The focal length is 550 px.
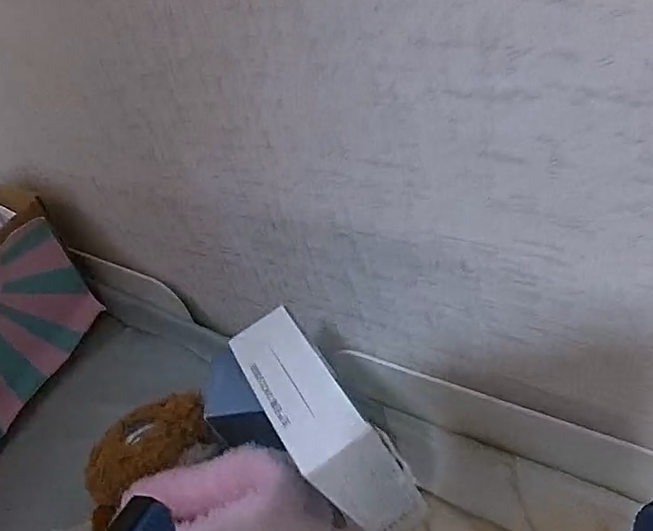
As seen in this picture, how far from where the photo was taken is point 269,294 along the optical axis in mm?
274

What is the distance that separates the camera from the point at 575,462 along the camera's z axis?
21.0cm

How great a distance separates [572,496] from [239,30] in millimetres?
227

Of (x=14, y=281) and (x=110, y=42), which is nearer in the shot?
(x=110, y=42)

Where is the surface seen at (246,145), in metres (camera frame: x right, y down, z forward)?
(-0.032, -0.048, 0.217)

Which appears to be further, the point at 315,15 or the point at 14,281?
the point at 14,281

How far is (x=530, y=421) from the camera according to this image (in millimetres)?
219

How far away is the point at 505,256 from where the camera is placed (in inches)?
7.25

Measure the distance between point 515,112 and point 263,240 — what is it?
133mm

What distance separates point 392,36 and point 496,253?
0.082m

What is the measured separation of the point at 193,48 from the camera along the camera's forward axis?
0.197 m

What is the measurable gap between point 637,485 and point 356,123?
18.5cm

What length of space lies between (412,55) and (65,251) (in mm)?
264

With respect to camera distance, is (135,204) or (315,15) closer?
(315,15)

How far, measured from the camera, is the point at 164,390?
0.307 metres

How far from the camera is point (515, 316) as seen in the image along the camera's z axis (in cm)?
19.7

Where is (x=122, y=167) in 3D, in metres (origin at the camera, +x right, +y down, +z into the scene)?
(-0.107, -0.053, 0.273)

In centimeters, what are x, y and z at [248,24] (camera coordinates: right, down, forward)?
(-2.9, -8.4, 17.9)

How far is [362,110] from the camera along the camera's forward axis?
0.589ft

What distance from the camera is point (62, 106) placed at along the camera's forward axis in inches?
10.57

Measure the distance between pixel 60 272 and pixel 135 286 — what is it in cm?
5.1
